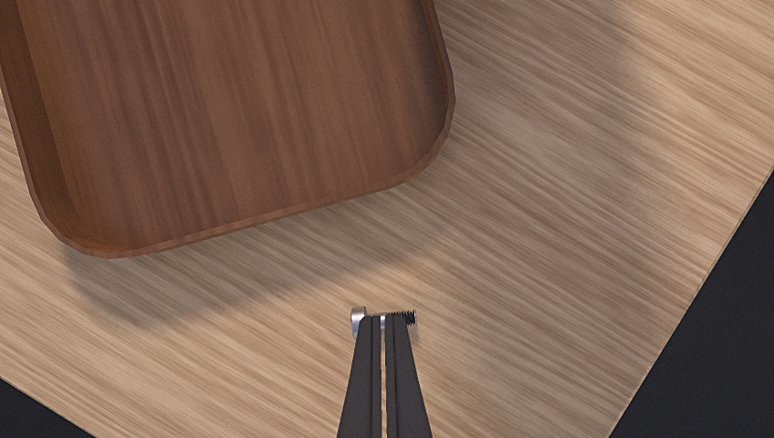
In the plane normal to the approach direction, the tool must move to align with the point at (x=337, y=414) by 2 cm to the left and 8 cm down.
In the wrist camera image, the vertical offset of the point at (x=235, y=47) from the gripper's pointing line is 3 cm up.
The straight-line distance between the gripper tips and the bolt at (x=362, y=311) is 8 cm.
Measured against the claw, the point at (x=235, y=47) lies left.
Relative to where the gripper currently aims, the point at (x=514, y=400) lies 5 cm to the right and 8 cm down.
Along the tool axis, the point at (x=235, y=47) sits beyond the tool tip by 11 cm.
